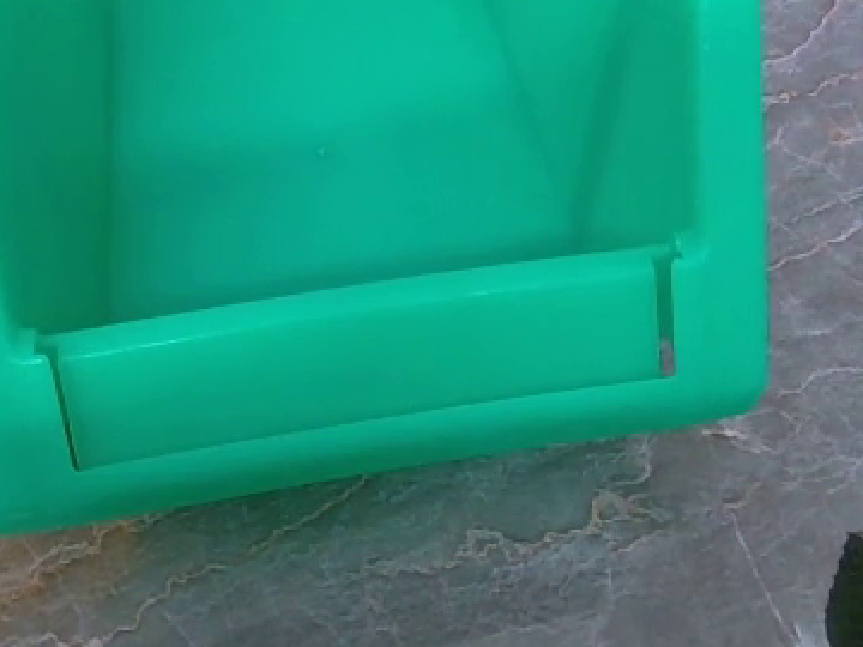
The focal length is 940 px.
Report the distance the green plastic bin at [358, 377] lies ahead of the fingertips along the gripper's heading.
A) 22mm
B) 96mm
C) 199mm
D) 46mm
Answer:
D) 46mm
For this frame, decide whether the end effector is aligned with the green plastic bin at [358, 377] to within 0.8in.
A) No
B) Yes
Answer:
B) Yes
